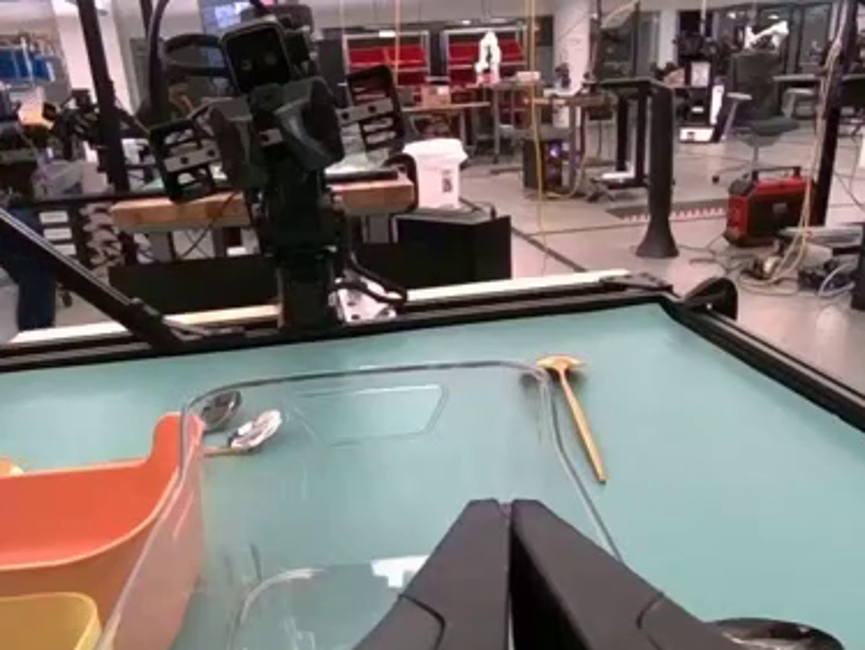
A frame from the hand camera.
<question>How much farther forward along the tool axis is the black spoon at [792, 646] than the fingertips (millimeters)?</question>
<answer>150 mm</answer>
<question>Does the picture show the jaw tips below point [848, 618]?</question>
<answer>no</answer>
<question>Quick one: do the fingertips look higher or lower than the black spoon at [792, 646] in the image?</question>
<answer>higher</answer>
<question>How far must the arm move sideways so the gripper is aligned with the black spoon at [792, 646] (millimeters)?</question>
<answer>right: 136 mm</answer>
